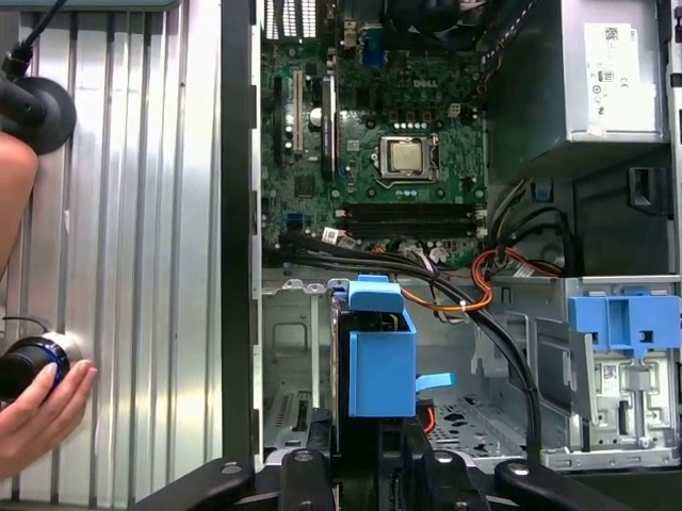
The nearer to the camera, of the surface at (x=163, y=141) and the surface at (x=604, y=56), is the surface at (x=604, y=56).
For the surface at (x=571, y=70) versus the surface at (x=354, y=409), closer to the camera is the surface at (x=354, y=409).
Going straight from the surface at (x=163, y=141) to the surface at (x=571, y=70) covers 39.7 cm.
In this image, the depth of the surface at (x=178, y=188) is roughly 45.7 cm.
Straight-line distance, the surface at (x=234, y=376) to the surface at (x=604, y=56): 36.6 cm.
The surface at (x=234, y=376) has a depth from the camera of 28.3 cm.
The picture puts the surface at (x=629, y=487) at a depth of 30.3 cm.
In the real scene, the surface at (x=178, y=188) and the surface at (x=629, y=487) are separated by 48.2 cm, point to point.
